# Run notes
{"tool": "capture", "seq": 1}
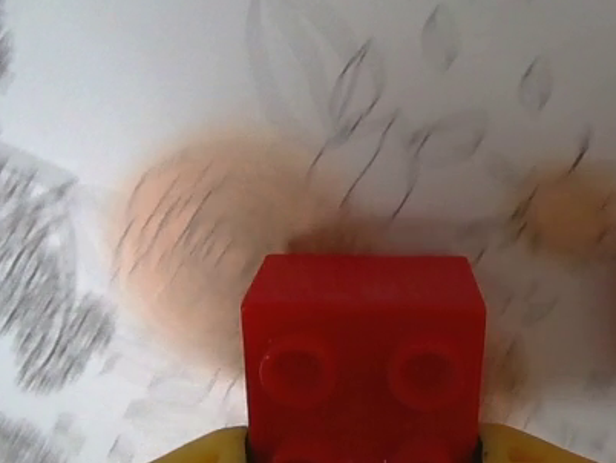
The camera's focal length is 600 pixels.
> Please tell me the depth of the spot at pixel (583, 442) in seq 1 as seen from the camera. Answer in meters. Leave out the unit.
0.105
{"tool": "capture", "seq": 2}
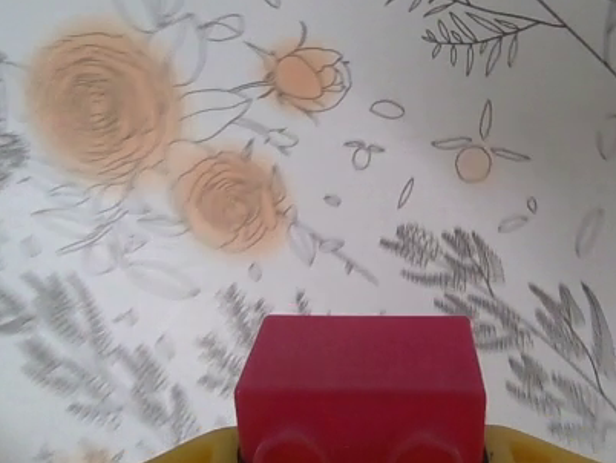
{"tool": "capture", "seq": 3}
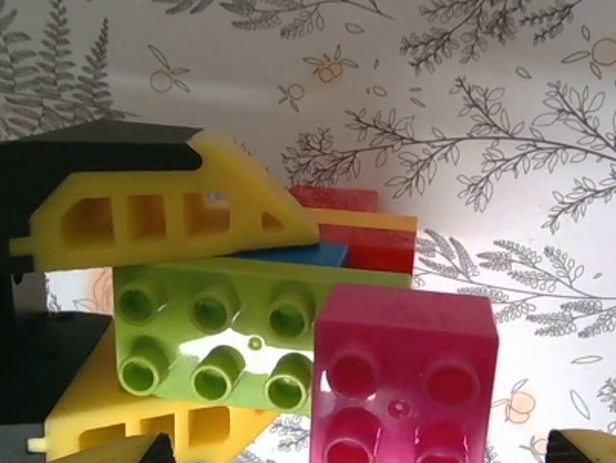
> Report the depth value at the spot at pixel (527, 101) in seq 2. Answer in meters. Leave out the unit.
0.144
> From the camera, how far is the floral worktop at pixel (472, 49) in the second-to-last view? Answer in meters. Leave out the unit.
0.143
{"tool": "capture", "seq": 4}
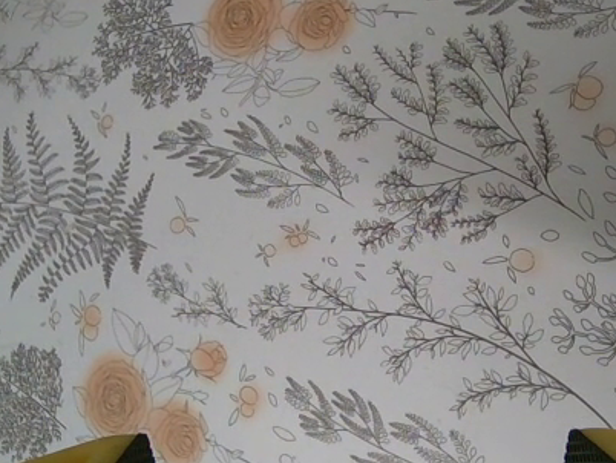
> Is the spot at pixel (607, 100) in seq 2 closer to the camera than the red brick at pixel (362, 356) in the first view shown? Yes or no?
no
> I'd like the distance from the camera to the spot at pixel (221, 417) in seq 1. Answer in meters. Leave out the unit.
0.111
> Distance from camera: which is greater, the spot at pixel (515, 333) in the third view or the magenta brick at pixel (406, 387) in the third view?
spot at pixel (515, 333) in the third view
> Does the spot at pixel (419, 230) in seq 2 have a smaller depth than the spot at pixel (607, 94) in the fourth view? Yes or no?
yes
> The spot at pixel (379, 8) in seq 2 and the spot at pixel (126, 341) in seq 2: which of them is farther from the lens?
spot at pixel (126, 341) in seq 2
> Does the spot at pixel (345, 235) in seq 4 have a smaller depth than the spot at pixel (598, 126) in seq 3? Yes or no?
no
